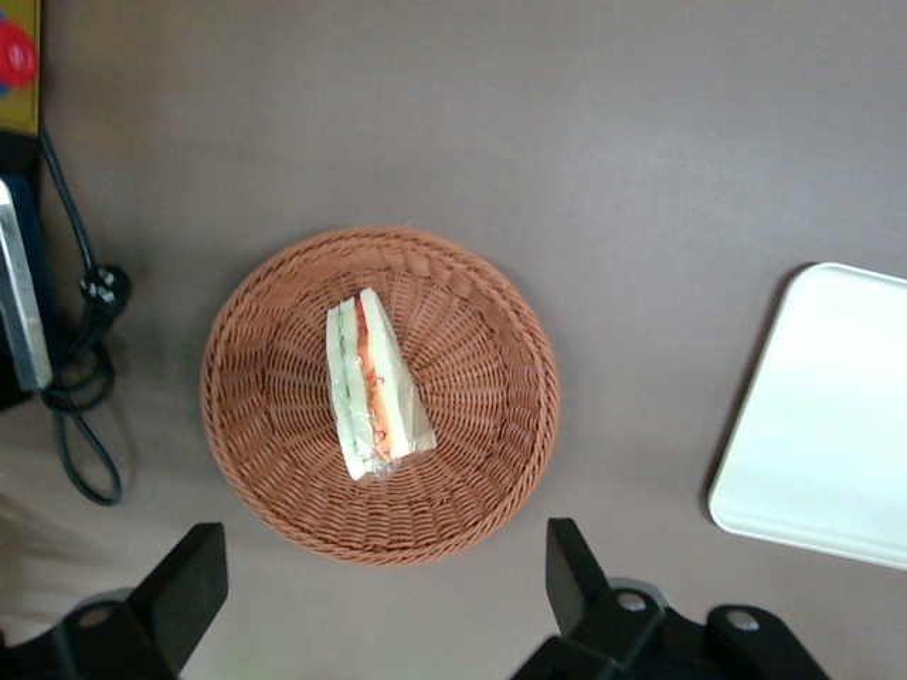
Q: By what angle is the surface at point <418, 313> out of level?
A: 7°.
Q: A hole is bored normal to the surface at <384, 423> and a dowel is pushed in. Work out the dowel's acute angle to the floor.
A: 49°.
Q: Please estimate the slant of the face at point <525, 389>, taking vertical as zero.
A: 28°.
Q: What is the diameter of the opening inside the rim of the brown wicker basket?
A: 27.2 cm.
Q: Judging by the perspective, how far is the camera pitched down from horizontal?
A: 77°.
